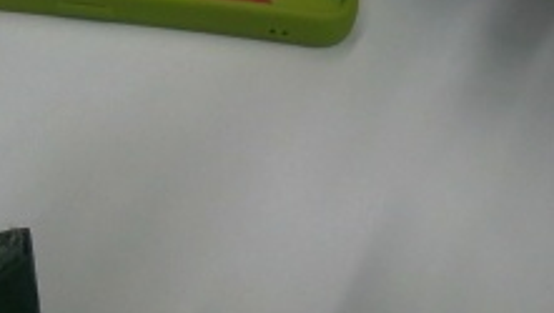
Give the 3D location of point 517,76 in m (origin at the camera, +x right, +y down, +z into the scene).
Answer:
(0.091, -0.030, 0.213)

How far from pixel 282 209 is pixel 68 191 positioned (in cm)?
6.3

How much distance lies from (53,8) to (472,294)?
6.56 inches

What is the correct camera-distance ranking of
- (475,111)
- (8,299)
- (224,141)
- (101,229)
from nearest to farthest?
(8,299)
(101,229)
(224,141)
(475,111)

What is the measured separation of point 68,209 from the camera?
15.3cm

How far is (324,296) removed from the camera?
0.149 metres

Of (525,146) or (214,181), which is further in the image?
(525,146)

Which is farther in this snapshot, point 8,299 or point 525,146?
point 525,146

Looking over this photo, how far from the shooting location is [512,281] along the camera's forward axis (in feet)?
0.530

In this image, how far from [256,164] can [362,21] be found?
81 mm

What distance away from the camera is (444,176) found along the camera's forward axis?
0.180 metres

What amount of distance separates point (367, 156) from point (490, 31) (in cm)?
8.7

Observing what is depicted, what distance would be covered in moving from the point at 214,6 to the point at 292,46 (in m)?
0.031

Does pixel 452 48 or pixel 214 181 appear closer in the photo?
pixel 214 181

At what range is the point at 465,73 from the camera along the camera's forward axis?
0.209 metres

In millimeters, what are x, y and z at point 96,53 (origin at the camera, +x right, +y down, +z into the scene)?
(-62, -35, 188)

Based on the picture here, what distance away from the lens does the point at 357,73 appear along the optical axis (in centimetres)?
20.1

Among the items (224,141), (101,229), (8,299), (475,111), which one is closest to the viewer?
(8,299)

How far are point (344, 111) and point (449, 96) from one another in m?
0.041

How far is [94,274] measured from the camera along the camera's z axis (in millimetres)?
143

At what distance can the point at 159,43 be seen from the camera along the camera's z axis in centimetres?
19.5

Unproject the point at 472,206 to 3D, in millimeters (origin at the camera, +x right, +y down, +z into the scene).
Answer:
(62, 16, 175)

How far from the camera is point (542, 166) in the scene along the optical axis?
189mm
